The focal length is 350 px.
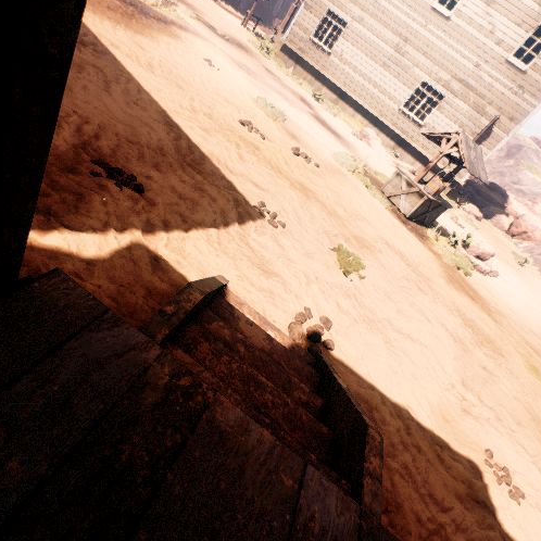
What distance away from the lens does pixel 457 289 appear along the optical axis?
760 cm

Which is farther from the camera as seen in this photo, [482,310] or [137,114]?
[482,310]

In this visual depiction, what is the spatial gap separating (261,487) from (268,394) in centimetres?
73

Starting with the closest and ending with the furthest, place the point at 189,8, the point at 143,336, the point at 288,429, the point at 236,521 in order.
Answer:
the point at 236,521 < the point at 143,336 < the point at 288,429 < the point at 189,8

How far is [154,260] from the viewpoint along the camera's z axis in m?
2.89

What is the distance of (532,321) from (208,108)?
32.5 ft

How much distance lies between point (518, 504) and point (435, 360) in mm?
1557

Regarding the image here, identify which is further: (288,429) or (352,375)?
(352,375)

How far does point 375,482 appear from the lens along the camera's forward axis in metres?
1.56

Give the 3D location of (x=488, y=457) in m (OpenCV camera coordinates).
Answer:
(2.26, 1.95, 3.78)

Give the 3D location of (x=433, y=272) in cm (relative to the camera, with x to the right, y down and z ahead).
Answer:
(339, 3, 742)

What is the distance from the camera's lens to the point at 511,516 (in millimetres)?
3290

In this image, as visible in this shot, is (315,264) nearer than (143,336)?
No

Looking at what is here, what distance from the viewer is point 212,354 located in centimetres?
185

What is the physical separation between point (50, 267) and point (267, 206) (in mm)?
3255

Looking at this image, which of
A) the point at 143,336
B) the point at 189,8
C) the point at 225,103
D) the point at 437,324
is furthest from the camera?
the point at 189,8

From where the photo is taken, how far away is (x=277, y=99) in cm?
1116

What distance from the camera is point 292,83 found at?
16228mm

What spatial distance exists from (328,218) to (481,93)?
1483 cm

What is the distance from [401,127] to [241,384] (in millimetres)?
18858

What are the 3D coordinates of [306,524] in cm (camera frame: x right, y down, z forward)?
(12, 83, 116)

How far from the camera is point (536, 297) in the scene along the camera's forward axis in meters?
12.2

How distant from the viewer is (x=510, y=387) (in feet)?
17.9
